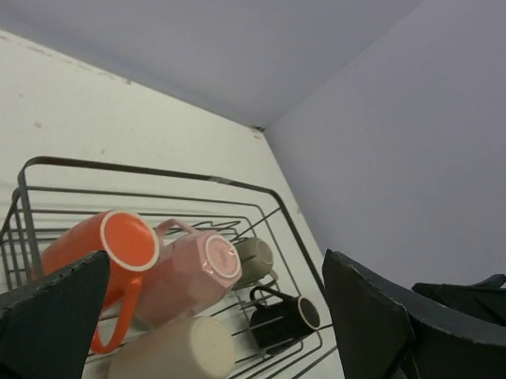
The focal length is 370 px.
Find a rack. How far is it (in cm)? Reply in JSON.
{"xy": [61, 195], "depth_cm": 43.1}
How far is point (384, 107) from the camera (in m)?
0.86
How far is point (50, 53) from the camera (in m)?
0.54
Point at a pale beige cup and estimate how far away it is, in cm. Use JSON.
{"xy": [173, 365], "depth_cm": 29.3}
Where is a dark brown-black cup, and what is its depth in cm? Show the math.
Pixel: (284, 323)
Edges: (251, 320), (319, 320)
Apparent size = 319 - 251 = 68 px
Physical size: about 9.4 cm
Depth = focal length * physical size / apparent size = 370 * 9.4 / 68 = 51.1 cm
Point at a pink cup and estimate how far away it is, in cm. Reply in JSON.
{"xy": [196, 269], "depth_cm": 34.4}
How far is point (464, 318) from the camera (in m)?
0.08
